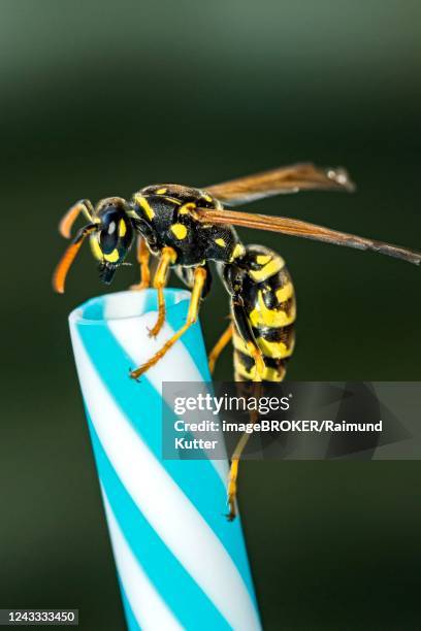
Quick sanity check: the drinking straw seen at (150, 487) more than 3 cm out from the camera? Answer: Yes.
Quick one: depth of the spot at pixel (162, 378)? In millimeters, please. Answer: Around 56 mm.
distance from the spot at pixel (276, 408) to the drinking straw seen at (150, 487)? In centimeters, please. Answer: Around 1.5 cm.
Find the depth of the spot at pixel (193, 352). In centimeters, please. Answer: Around 5.7 cm.
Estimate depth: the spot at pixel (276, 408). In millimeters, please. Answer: Around 70 mm.
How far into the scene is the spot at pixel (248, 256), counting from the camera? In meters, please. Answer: Around 0.067 m.
